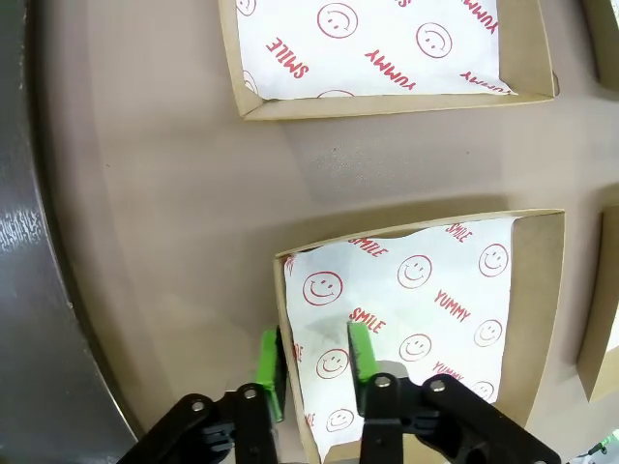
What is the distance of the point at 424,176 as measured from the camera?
0.501ft

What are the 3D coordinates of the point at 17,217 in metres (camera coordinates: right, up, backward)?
(-0.153, 0.010, -0.138)

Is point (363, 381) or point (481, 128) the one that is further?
point (481, 128)

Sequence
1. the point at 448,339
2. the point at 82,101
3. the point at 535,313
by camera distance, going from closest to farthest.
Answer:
1. the point at 82,101
2. the point at 535,313
3. the point at 448,339

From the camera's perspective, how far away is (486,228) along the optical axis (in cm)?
16.1

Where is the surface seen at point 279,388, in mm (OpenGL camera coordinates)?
(-11, -53, -115)

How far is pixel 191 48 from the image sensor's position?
131mm

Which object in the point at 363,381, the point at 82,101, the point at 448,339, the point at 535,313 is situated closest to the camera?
the point at 363,381

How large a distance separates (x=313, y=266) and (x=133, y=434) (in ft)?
0.52

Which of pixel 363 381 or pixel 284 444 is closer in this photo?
pixel 363 381

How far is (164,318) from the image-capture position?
162 mm

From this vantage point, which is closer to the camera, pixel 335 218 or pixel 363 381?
pixel 363 381

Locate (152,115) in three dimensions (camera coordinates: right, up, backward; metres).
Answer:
(-0.069, 0.053, -0.137)

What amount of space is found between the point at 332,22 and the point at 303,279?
0.11 meters

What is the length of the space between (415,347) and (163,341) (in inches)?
5.20

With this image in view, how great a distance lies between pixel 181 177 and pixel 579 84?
22.0 cm

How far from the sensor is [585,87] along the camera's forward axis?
14.5 centimetres

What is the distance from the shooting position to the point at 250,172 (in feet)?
0.48

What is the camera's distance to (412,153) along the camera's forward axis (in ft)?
0.49

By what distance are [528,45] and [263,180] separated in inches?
5.40

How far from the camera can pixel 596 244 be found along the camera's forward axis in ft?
0.56

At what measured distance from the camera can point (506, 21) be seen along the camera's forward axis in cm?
12.8
